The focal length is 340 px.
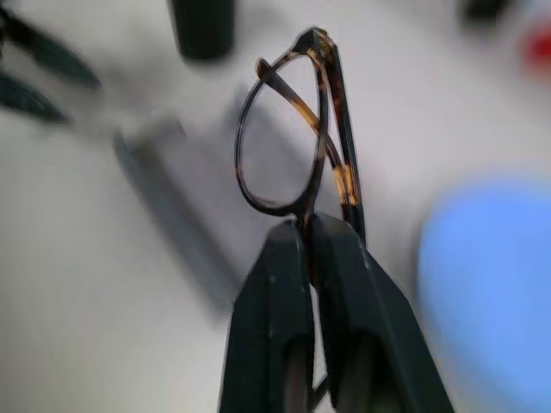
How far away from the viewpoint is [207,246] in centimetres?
24.3

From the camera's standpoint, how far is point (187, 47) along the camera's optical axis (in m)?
0.33

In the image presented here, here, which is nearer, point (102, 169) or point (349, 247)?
point (349, 247)

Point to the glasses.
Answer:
(297,130)

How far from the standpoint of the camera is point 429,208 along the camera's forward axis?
27.7 centimetres

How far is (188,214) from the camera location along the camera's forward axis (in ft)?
0.84

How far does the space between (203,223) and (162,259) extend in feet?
0.13

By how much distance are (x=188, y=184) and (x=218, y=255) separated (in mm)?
66

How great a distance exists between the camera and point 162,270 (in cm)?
23.1

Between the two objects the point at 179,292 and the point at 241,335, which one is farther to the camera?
the point at 179,292

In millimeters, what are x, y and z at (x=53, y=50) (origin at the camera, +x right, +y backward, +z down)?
(-175, -271, -126)

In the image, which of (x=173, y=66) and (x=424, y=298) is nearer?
(x=424, y=298)

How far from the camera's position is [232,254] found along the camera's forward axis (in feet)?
0.79

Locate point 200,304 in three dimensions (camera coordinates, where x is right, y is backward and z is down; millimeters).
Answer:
(-46, -221, 64)

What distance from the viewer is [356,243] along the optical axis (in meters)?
0.07

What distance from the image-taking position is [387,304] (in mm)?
63

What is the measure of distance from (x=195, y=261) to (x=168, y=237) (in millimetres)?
28

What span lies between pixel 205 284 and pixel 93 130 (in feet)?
0.56
